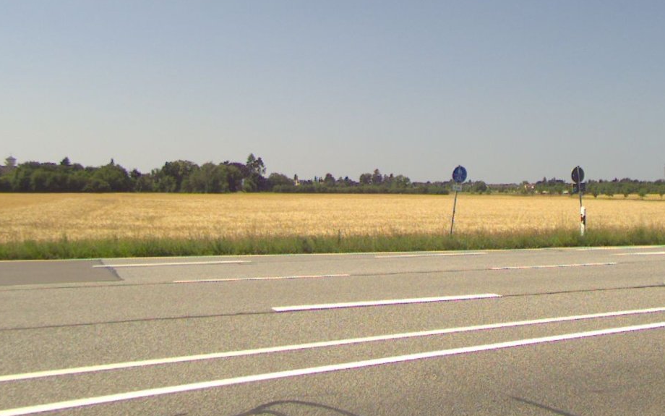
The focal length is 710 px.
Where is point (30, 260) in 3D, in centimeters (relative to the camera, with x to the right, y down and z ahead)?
(-609, 101, 1469)

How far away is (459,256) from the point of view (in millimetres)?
14851

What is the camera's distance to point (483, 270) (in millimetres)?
11771

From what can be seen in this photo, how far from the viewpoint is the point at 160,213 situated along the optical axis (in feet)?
155

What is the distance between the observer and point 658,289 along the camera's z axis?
30.5ft

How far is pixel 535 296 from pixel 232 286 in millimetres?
3904

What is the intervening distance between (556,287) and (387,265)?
406 centimetres

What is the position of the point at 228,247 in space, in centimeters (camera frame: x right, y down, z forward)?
(-249, 88, 1723)

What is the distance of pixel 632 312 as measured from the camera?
779 centimetres

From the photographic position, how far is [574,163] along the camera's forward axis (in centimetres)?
2716

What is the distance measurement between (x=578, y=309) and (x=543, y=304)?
49 centimetres

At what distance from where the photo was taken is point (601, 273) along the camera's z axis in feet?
36.6

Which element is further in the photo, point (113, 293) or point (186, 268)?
point (186, 268)

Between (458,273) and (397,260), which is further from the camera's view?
(397,260)

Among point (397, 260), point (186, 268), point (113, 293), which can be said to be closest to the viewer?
point (113, 293)

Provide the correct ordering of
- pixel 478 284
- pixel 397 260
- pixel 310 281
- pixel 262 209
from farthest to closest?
1. pixel 262 209
2. pixel 397 260
3. pixel 310 281
4. pixel 478 284

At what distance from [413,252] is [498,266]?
3949 mm

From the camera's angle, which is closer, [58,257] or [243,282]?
[243,282]

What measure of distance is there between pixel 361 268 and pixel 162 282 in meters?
3.54

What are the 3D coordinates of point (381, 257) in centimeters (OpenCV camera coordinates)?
(102, 97, 1480)

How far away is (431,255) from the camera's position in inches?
597

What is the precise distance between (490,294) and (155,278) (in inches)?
199

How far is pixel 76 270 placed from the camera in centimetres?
1219
